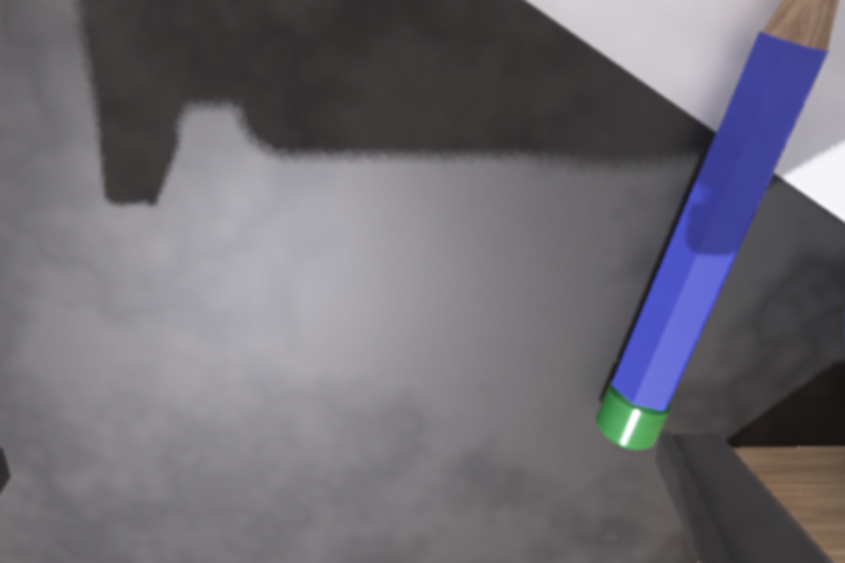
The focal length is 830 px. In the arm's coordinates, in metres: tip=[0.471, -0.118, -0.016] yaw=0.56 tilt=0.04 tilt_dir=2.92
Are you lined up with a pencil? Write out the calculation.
Pencil: at (729, 190)
Going straight down, the gripper lands at: (358, 297)
Offset right in the picture ≈ 0.057 m
Offset up in the picture ≈ 0.022 m
Picture right, in the arm's axes = (cos(yaw), sin(yaw)) = (cos(0.56), sin(0.56)) = (0.847, 0.531)
Picture up, in the arm's axes = (-sin(yaw), cos(yaw)) = (-0.531, 0.847)
Move = offset right * picture right + offset up * picture up = 0.057 * (0.847, 0.531) + 0.022 * (-0.531, 0.847) = (0.037, 0.049) m
Goal = tip + move = (0.471, -0.118) + (0.037, 0.049) = (0.508, -0.069) m
Distance to move = sqrt(0.037^2 + 0.049^2) = 0.061 m
Lined up (within 0.02 m)? 0.061 >= 0.02, so no
